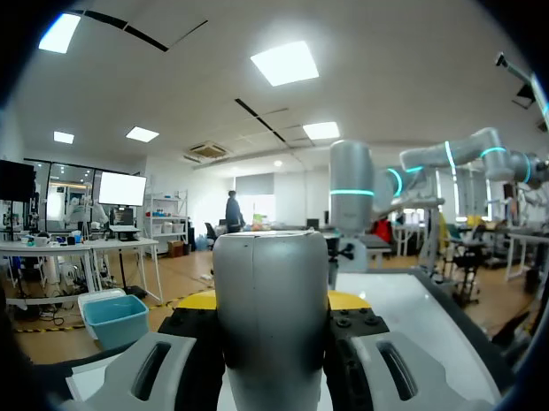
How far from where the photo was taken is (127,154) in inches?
141.83

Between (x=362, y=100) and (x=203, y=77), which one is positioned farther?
(x=362, y=100)

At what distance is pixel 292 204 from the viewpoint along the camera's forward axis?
5.03 m

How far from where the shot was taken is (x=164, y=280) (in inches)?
92.80

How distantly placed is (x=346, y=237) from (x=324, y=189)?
4591 millimetres

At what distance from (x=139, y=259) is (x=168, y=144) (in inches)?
107.58

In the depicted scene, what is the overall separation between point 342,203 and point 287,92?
238.6 centimetres

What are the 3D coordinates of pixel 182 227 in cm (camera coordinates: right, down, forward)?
(-245.7, 57.8, 458.8)

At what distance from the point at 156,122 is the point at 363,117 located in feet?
11.63

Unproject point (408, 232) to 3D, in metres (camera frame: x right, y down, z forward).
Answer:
(3.223, 0.635, 3.646)

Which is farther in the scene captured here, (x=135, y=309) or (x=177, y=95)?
(x=177, y=95)

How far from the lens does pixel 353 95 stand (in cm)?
211.2

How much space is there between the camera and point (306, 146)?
4.09 meters

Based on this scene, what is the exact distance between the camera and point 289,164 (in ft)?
16.50

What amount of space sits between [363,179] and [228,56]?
78.90 inches

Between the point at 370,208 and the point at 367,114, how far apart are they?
2941 mm

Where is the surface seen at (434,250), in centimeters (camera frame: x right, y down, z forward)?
(196.2, 53.6, 163.2)

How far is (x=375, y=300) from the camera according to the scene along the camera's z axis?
0.44 metres

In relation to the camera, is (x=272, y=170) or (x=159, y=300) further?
(x=272, y=170)

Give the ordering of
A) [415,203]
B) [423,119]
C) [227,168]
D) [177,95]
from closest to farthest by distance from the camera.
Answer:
[415,203], [177,95], [423,119], [227,168]

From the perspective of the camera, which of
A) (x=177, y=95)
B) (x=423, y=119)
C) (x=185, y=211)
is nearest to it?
(x=177, y=95)

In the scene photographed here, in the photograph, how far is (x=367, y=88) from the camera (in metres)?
1.90

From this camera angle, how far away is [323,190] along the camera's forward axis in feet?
15.70
